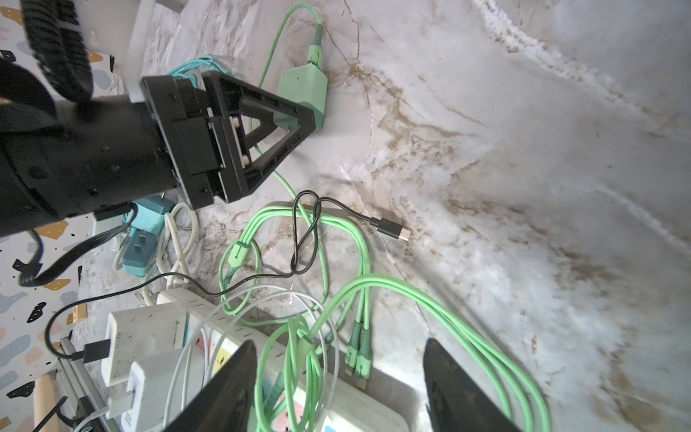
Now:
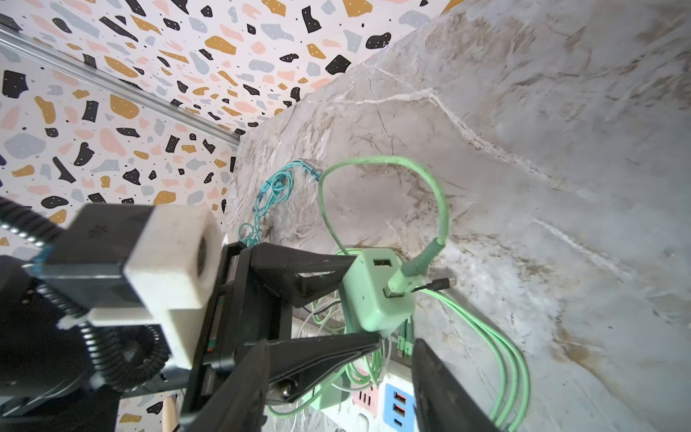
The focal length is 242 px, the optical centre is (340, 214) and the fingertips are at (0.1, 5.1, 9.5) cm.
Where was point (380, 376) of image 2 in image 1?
[319, 418]
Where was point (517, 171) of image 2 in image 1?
[582, 97]
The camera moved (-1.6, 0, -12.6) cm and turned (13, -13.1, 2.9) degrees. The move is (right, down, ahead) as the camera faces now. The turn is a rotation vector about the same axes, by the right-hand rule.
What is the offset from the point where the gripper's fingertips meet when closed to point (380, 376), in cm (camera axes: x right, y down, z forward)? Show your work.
Match in image 1: (319, 418)
Lens distortion: small
With the camera's turn undone = (319, 418) rotated by (-13, 13.1, -2.9) degrees = (392, 540)
Parallax in y = 540 - 376 = 164 px
Pixels from centre = 540 - 214 = 326 px
Depth = (focal length * move down - pixels from centre * move ahead) / parallax = (242 * 0 - 326 * (-12.6)) / 164 = (0 - (-4107.6)) / 164 = 4107.6 / 164 = 25.0 cm
Right of the camera: about 4.2 cm
Down from the camera: about 15.6 cm
Offset = (right, down, depth) - fingertips = (4.2, 15.6, 25.0) - (0.1, 5.1, 9.5) = (4.1, 10.5, 15.5) cm
Between the fingers? no
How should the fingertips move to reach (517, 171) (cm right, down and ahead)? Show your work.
Match in image 1: (582, 97)
Lens distortion: small
With the camera's turn undone = (582, 97) rotated by (-13, 13.1, -2.9) degrees = (683, 119)
Parallax in x = 683 - 517 = 166 px
Pixels from centre = 683 - 340 = 343 px
Depth = (focal length * move right - pixels from centre * move ahead) / parallax = (242 * (-1.6) - 343 * (-12.6)) / 166 = (-387.2 - (-4321.8)) / 166 = 3934.6 / 166 = 23.7 cm
Right of the camera: about 17.4 cm
Down from the camera: about -3.9 cm
Offset = (right, down, depth) - fingertips = (17.4, -3.9, 23.7) - (0.1, 5.1, 9.5) = (17.3, -9.0, 14.2) cm
Between the fingers? no
